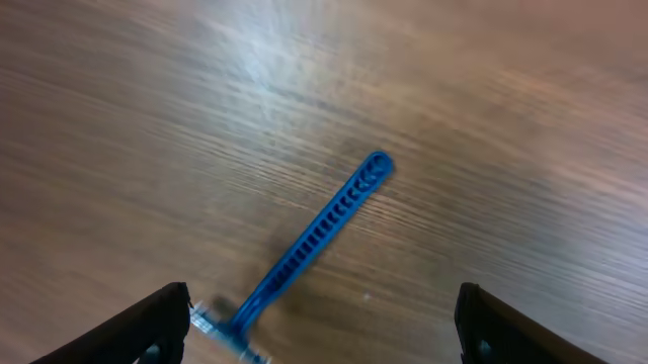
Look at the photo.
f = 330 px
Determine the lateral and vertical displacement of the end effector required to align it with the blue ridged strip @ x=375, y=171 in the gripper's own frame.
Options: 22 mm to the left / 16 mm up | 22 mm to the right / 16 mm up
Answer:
22 mm to the right / 16 mm up
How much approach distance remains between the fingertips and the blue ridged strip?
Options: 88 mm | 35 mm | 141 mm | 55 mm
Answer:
55 mm
